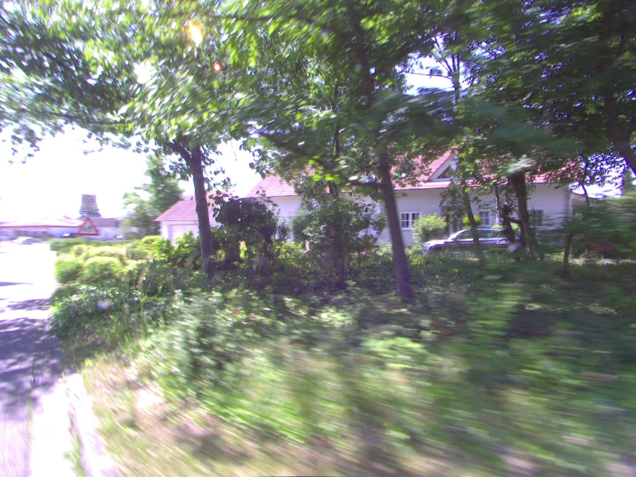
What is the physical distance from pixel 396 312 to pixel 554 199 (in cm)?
2147

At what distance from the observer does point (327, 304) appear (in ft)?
22.4

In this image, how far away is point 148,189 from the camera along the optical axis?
36900mm

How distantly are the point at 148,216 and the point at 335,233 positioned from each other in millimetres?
30827

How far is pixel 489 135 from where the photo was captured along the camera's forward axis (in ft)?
15.1

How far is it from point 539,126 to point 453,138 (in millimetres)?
858

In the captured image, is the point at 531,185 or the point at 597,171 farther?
the point at 597,171

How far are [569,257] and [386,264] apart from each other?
8.44 m

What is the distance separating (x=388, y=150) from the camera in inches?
247

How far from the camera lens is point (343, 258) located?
9.27 metres

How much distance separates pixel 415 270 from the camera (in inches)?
473

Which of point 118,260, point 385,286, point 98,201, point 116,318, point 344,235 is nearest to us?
point 116,318

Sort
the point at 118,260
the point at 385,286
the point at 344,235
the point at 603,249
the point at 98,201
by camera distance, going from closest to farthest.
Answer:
1. the point at 603,249
2. the point at 344,235
3. the point at 385,286
4. the point at 118,260
5. the point at 98,201

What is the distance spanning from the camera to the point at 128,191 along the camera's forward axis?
37765 millimetres

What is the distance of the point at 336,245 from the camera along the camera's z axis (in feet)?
31.0

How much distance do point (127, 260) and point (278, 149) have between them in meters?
12.6

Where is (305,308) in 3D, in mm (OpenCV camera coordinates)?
(-184, 948, 5462)

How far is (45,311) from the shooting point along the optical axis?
26.3ft

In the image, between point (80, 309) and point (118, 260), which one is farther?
point (118, 260)

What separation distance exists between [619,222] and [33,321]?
30.5 feet

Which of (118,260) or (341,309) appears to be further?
(118,260)

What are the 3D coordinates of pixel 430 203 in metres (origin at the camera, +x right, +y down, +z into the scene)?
(7.44, -2.22, 26.25)

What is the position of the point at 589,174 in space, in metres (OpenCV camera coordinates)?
(7.12, -1.60, 10.62)
